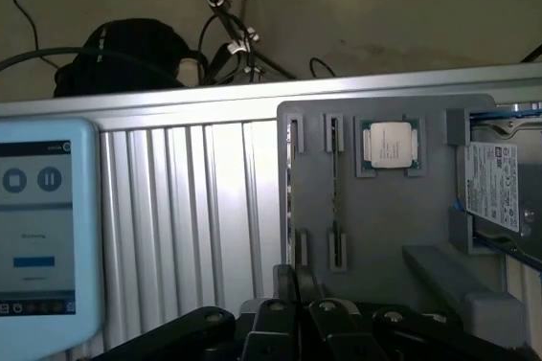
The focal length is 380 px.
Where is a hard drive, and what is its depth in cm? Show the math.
Position in the image: (500, 183)
Endpoints: (515, 118), (515, 257)
Size in the image = 257 - 118 = 139 px
Actual size ~ 10.1 cm
Distance from the camera = focal length * actual size / size in the image = 380 * 10.1 / 139 = 27.6 cm
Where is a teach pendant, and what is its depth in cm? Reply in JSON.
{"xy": [14, 228], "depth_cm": 35.6}
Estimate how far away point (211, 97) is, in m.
0.38
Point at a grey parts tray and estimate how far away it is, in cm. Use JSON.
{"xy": [389, 228], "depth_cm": 36.1}
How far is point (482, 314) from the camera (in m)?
0.22
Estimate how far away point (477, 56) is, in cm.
118.9
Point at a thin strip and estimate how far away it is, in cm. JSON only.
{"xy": [334, 190], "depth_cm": 36.0}
